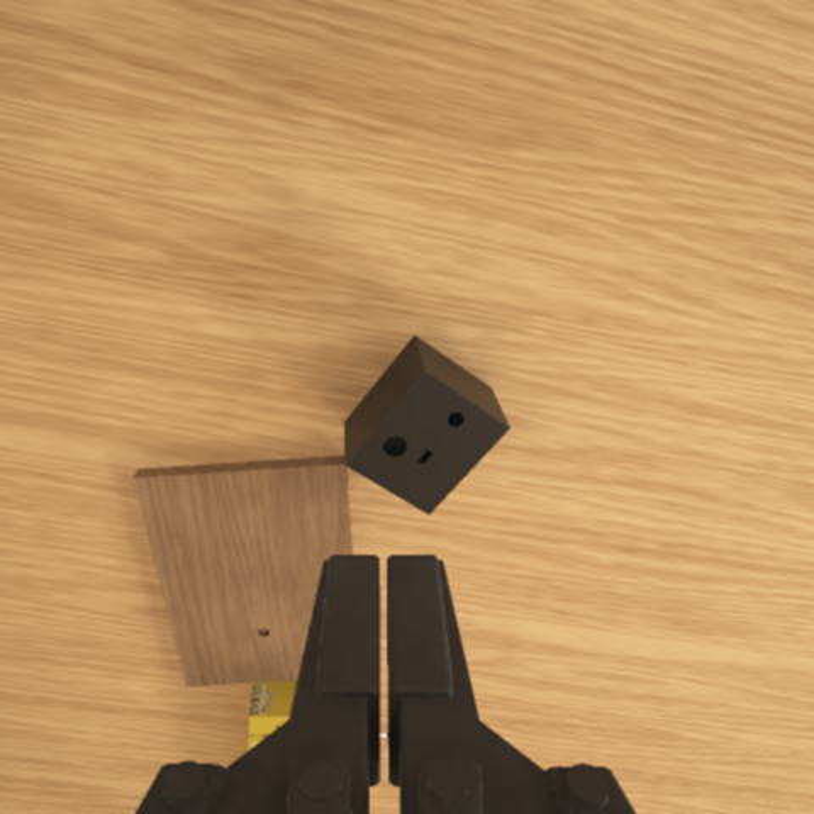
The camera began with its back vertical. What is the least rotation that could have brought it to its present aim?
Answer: 62°.
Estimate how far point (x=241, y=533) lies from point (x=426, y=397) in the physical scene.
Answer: 18.9 centimetres.
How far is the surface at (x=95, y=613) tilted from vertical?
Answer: 90°.
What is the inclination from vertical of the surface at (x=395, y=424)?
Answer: 89°.
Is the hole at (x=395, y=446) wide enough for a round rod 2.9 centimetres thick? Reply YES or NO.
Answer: NO.
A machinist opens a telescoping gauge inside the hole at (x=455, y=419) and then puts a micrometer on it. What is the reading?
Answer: 1.1 centimetres.
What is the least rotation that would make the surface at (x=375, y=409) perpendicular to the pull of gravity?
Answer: 90°.
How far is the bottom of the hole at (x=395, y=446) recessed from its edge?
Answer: 1.0 centimetres.
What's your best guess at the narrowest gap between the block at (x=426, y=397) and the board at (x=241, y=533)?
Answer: 2.2 centimetres.
